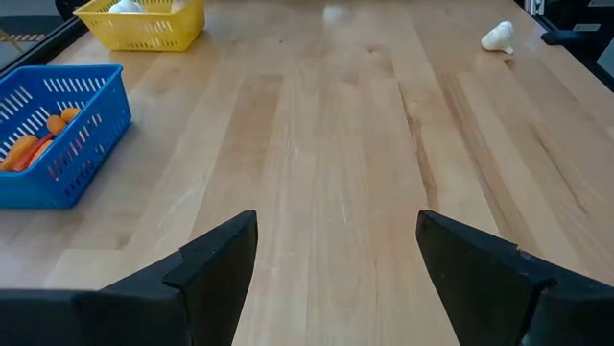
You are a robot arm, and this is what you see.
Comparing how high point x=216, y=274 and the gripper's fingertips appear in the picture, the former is lower.
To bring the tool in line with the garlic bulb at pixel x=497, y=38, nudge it right.
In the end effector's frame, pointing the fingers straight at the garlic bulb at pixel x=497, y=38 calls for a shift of 0.234 m to the right and 0.087 m up.
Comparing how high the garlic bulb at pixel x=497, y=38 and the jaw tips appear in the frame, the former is higher.
